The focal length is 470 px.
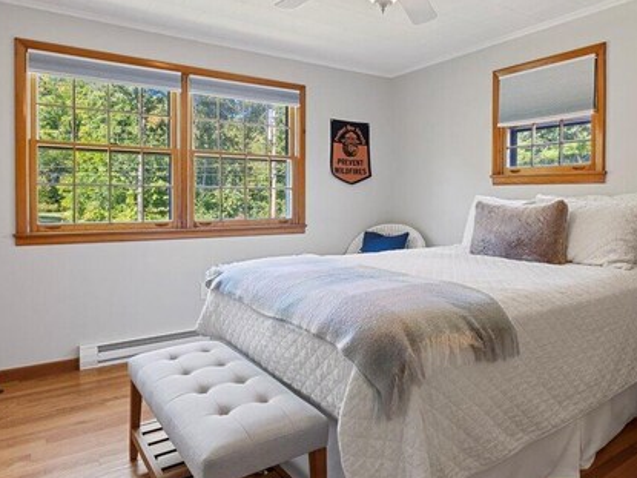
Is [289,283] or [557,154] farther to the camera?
[557,154]

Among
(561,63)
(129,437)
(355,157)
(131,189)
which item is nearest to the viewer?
(129,437)

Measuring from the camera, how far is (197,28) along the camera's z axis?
3.46 metres

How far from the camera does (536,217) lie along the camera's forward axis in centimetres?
262

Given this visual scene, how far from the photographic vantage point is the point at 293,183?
166 inches

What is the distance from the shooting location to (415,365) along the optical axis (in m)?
1.39

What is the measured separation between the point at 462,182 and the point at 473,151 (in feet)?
0.89

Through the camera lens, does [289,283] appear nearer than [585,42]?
Yes

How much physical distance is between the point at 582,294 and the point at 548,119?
5.44 feet

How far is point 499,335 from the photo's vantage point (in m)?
1.58

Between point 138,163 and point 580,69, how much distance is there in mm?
3168

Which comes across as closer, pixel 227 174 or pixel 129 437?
pixel 129 437

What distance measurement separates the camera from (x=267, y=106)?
161 inches

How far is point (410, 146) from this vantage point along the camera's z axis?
4396 mm

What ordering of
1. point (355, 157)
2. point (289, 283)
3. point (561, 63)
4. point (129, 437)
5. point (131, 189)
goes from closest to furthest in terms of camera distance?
1. point (289, 283)
2. point (129, 437)
3. point (561, 63)
4. point (131, 189)
5. point (355, 157)

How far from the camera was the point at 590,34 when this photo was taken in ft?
9.14

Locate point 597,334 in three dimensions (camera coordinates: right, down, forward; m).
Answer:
(1.20, 0.41, 1.93)

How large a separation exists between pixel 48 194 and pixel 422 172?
2.89 m

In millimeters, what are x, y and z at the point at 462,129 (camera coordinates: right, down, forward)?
(1216, -916, 3800)

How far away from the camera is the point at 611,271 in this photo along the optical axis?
226cm

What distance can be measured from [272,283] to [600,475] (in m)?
1.62

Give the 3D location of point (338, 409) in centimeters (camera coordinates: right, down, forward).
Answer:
(7, 55, 160)

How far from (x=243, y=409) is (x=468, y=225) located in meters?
2.23
